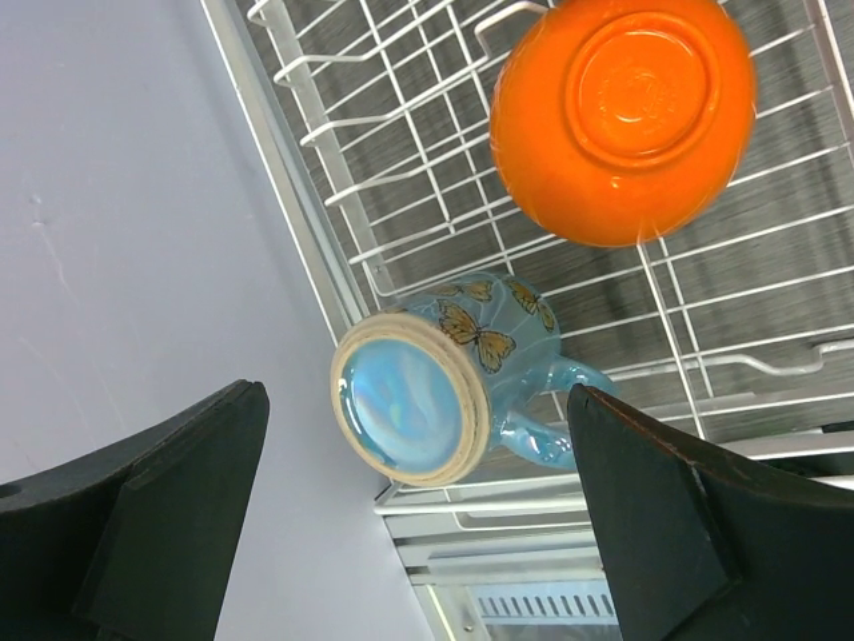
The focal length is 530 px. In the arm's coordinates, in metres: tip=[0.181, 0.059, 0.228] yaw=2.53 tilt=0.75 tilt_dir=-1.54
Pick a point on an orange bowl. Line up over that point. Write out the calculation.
Orange bowl: pixel (621, 112)
Going straight down, the gripper lands at: (587, 263)
Error right in the image ≈ 0.031 m
Error up in the image ≈ 0.079 m
Image right, in the arm's axes = (cos(yaw), sin(yaw)) = (cos(2.53), sin(2.53)) = (-0.819, 0.574)
Image up, in the arm's axes = (-sin(yaw), cos(yaw)) = (-0.574, -0.819)
Move = error right × image right + error up × image up = 0.031 × (-0.819, 0.574) + 0.079 × (-0.574, -0.819) = (-0.071, -0.047) m
Goal = tip + move = (0.181, 0.059) + (-0.071, -0.047) = (0.110, 0.012) m
Length of the move = √((-0.071)² + (-0.047)²) = 0.085 m
Lined up to begin with (within 0.02 m)? 0.085 ≥ 0.02, so no
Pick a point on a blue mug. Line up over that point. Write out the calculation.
Blue mug: pixel (447, 387)
Going straight down, the gripper lands at: (587, 263)
Error right in the image ≈ -0.020 m
Error up in the image ≈ -0.029 m
Image right, in the arm's axes = (cos(yaw), sin(yaw)) = (cos(2.53), sin(2.53)) = (-0.819, 0.574)
Image up, in the arm's axes = (-sin(yaw), cos(yaw)) = (-0.574, -0.819)
Move = error right × image right + error up × image up = -0.020 × (-0.819, 0.574) + (-0.029) × (-0.574, -0.819) = (0.033, 0.012) m
Goal = tip + move = (0.181, 0.059) + (0.033, 0.012) = (0.214, 0.071) m
Length of the move = √(0.033² + 0.012²) = 0.035 m
Lined up to begin with (within 0.02 m)? 0.035 ≥ 0.02, so no
